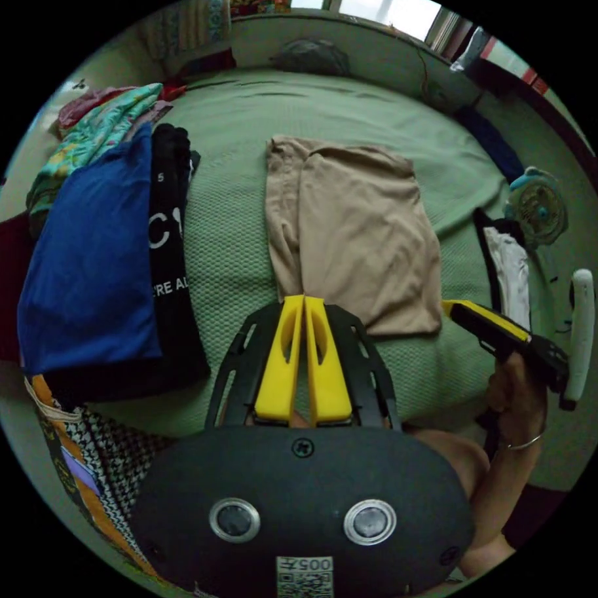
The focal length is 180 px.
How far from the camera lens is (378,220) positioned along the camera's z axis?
24.0cm

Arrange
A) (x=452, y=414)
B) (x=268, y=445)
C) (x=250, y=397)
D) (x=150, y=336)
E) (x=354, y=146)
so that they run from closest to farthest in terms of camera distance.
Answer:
(x=268, y=445)
(x=250, y=397)
(x=150, y=336)
(x=452, y=414)
(x=354, y=146)

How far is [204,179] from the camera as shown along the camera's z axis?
243mm

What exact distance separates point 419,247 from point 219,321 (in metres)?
0.298

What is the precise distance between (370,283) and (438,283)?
0.119m

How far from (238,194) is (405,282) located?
0.271 meters

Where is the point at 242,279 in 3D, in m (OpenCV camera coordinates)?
(-0.069, -0.024, 0.218)

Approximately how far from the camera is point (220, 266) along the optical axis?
0.711ft

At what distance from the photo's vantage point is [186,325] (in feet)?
0.590

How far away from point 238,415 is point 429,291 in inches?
11.14

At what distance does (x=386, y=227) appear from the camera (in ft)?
0.793

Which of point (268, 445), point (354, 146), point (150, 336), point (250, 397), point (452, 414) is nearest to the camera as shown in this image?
point (268, 445)

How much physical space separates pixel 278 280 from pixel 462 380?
1.099 feet

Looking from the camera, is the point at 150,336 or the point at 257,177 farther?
the point at 257,177

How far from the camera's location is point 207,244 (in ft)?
0.722

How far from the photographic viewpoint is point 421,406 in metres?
0.202

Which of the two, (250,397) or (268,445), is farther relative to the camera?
(250,397)

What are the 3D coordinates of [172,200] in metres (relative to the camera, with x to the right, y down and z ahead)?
(-0.138, -0.108, 0.157)

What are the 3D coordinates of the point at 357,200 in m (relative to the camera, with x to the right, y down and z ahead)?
(0.083, -0.143, 0.238)

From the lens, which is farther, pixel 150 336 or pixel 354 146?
pixel 354 146

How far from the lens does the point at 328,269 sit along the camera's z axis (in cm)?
22.2

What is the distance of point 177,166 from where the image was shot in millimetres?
162

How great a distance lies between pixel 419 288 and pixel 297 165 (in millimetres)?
260
